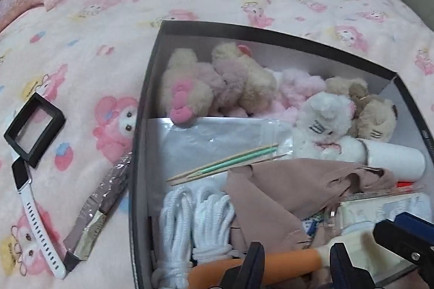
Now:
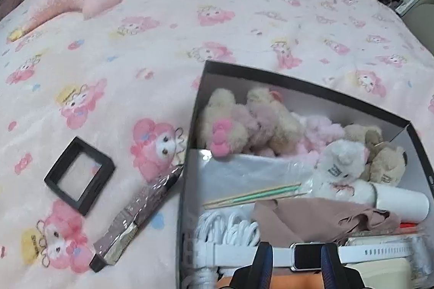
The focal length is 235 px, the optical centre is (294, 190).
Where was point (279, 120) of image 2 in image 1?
[249, 74]
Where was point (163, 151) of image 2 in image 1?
[127, 127]
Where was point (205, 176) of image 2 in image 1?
[167, 147]
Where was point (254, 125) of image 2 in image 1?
[219, 82]
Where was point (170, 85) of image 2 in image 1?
[132, 58]
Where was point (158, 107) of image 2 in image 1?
[120, 82]
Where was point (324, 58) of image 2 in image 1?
[300, 16]
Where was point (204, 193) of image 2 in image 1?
[168, 167]
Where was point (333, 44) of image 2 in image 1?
[309, 3]
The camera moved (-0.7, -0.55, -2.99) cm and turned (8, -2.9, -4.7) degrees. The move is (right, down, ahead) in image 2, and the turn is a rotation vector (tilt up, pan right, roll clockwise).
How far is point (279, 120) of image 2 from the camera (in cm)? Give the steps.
Same point in image 1: (249, 74)
Lens distortion: too large to triangulate
Depth ≈ 22.5 cm
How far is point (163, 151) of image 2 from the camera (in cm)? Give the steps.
Same point in image 1: (127, 127)
Lens distortion: too large to triangulate
Depth ≈ 24.3 cm
